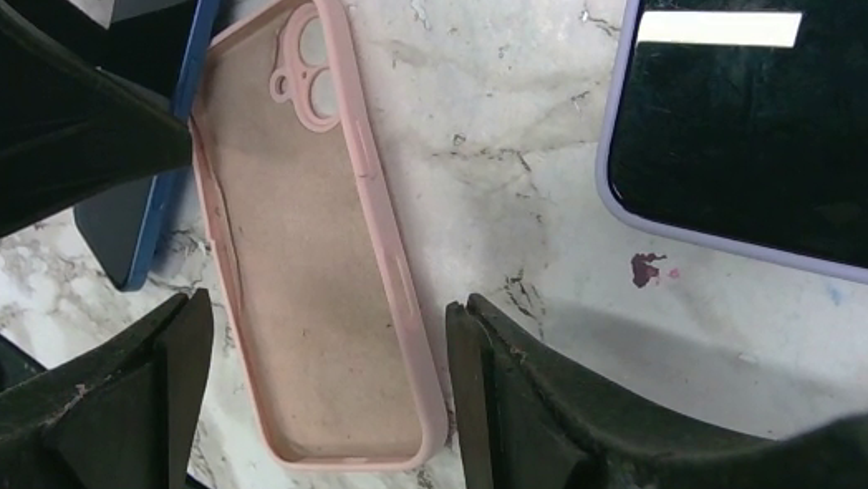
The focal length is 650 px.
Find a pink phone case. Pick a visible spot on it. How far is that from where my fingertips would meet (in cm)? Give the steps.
Where the fingertips would meet: pixel (332, 312), depth ~ 14.9 cm
Pink phone case: pixel (322, 300), depth ~ 22.0 cm
Forward = object depth - fingertip depth = 22.0 - 14.9 = 7.1 cm
Right of the fingertips ~ -0.6 cm
Down from the fingertips ~ 0.5 cm
Total distance = sqrt(forward**2 + right**2 + down**2) = sqrt(7.1**2 + (-0.6)**2 + 0.5**2) = 7.1 cm
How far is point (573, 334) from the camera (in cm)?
17.0
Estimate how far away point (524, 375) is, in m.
0.094
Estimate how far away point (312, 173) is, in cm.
21.8
